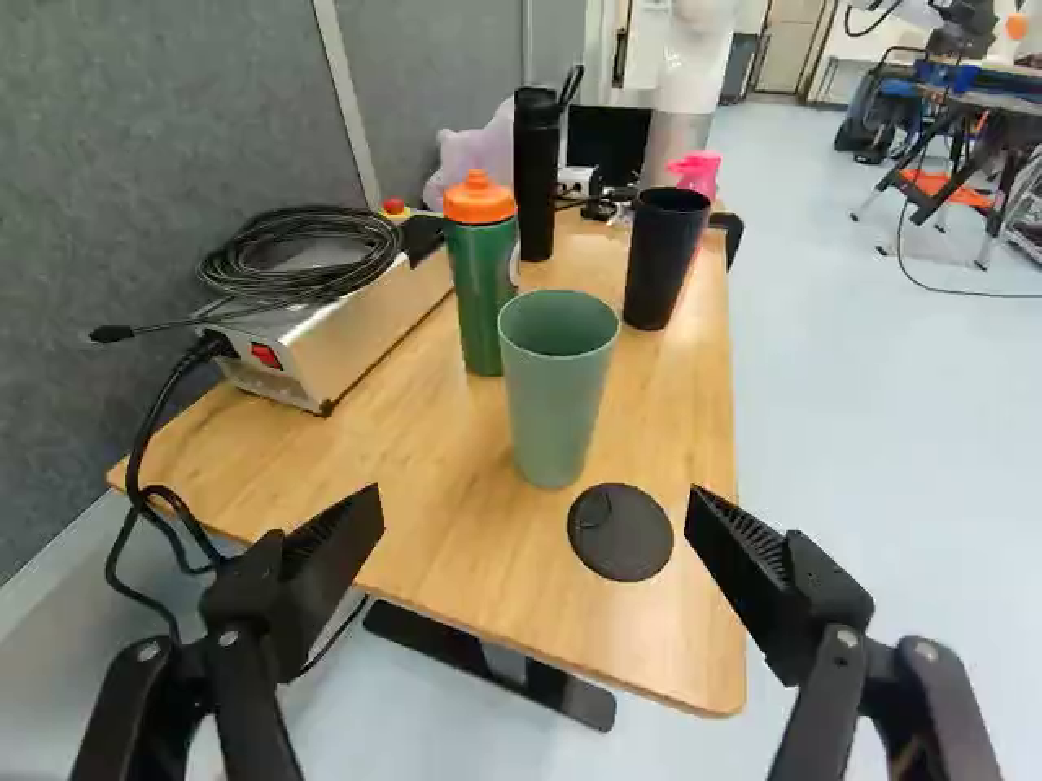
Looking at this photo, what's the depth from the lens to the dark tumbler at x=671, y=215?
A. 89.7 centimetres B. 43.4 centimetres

B. 43.4 centimetres

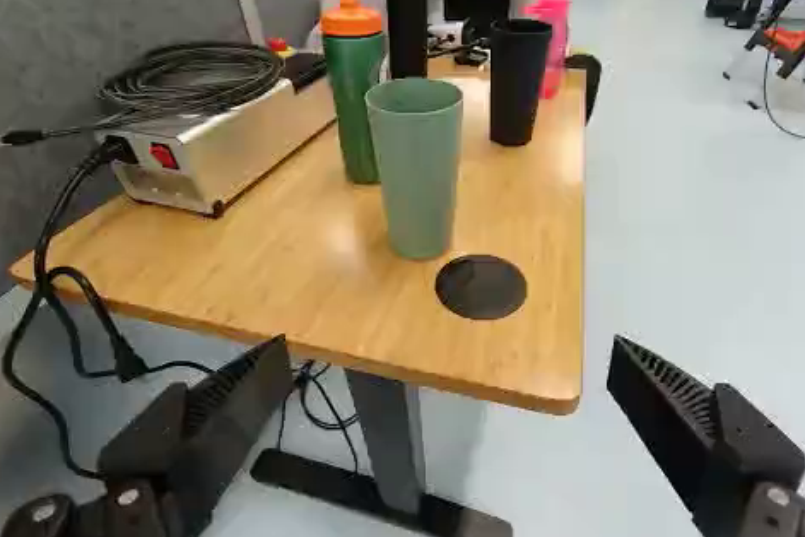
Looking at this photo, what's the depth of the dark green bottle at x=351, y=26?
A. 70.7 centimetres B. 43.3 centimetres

B. 43.3 centimetres

